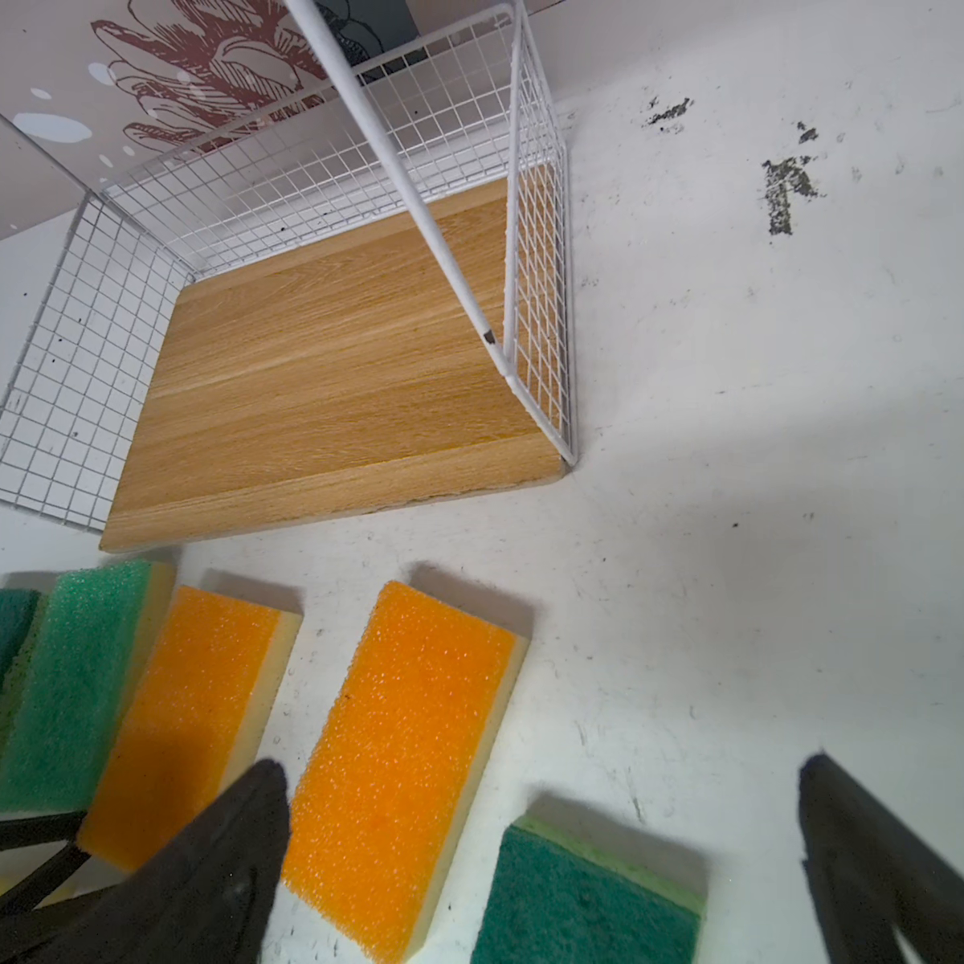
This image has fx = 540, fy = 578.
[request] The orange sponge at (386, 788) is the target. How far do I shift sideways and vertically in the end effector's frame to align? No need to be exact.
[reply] left: 6 cm, down: 11 cm
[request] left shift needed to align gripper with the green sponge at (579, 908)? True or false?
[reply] false
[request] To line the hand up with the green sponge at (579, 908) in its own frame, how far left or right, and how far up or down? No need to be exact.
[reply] right: 1 cm, down: 11 cm
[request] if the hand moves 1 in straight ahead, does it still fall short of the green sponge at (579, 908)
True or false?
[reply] true
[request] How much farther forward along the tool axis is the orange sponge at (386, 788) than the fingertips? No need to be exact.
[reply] 8 cm
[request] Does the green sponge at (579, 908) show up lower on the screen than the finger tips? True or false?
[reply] true
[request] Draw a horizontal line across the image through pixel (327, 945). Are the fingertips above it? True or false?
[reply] true
